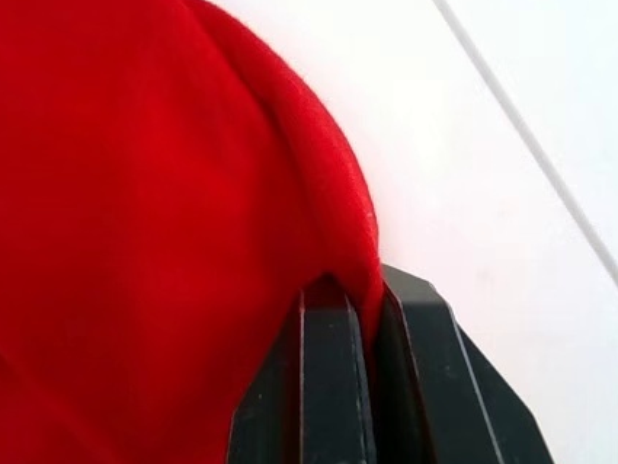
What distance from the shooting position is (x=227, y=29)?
0.363 feet

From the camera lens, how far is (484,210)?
14.7 cm

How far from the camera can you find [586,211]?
16.5 centimetres

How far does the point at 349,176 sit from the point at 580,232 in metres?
0.09

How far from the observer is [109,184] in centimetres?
9.9

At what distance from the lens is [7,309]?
0.09 metres

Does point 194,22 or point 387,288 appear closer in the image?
point 387,288

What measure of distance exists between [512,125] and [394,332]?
11.4cm

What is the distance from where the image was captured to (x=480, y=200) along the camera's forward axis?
0.15 meters

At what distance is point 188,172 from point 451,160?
0.244 ft

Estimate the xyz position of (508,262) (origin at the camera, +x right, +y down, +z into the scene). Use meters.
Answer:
(0.049, 0.008, 0.144)

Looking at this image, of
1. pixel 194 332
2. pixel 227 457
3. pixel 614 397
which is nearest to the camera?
pixel 227 457

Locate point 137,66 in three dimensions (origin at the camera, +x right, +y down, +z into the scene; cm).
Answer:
(-3.1, -3.0, 10.5)

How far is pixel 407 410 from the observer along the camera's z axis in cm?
6.2

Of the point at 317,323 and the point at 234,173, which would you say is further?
the point at 234,173

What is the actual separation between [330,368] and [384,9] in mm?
124

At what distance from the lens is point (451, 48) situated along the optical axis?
167mm

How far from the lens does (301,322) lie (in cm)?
7.0

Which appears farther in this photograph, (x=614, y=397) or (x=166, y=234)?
(x=614, y=397)

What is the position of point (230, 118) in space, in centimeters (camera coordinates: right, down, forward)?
(-1.4, -2.0, 10.4)

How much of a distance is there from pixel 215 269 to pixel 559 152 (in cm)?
11.8

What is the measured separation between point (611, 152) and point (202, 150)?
0.14 metres

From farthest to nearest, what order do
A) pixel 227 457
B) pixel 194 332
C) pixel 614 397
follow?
pixel 614 397 > pixel 194 332 > pixel 227 457
